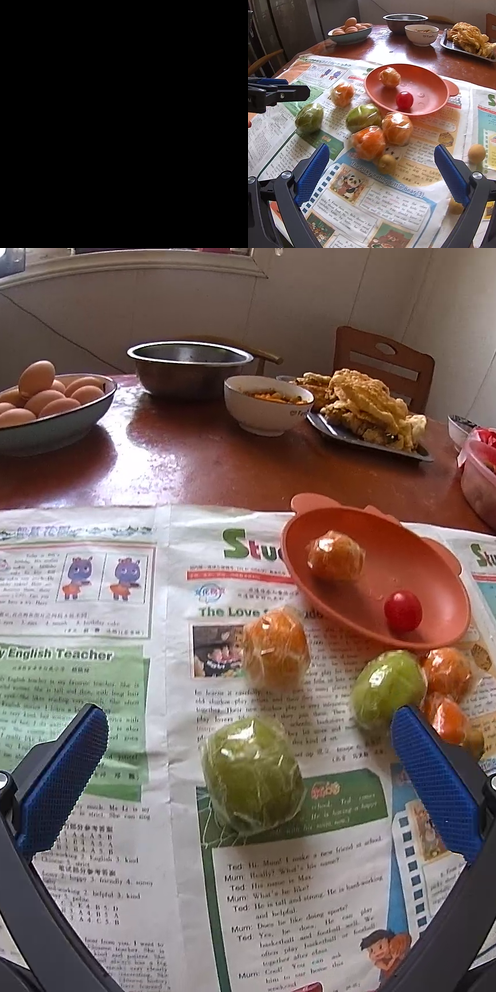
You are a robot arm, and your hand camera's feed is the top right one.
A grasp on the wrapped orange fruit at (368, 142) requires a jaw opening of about 0.04 m.
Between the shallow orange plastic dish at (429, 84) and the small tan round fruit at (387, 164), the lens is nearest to the small tan round fruit.
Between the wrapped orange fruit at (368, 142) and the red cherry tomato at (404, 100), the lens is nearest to the wrapped orange fruit.
